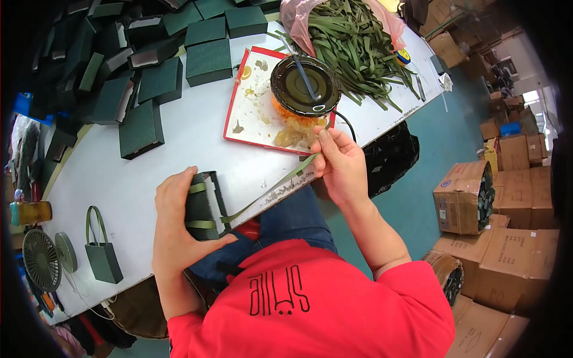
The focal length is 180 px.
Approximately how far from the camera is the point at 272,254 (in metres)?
0.35

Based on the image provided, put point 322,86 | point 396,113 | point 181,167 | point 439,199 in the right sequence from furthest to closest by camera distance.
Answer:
point 439,199
point 396,113
point 181,167
point 322,86

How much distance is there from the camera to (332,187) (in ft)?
0.92

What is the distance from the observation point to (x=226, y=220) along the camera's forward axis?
26.1 cm

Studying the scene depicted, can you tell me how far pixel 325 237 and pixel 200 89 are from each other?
0.47 metres

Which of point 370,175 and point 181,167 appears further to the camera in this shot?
point 370,175

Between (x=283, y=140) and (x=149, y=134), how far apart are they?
0.24 m

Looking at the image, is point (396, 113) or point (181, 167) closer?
point (181, 167)

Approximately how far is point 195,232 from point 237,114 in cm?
21.5

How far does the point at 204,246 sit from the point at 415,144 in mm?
990

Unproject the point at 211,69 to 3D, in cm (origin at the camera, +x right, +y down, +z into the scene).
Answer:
(-14.0, -20.8, 27.9)

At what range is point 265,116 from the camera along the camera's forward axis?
32.4 cm

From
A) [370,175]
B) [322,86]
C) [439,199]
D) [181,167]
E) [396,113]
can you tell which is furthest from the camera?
[439,199]

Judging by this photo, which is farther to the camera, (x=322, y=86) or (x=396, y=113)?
(x=396, y=113)

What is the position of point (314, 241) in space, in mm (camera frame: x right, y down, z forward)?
(74, 157, 444)

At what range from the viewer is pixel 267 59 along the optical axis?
0.32 meters

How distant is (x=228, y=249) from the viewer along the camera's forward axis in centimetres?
42.5

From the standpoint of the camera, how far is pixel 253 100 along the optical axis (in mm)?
319

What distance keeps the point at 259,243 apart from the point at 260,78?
37.8 cm

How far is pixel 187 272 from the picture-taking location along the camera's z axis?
48.9 centimetres

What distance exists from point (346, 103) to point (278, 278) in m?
0.36

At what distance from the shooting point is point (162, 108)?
0.964ft

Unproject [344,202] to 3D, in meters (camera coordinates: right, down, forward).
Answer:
(0.088, 0.034, 0.266)
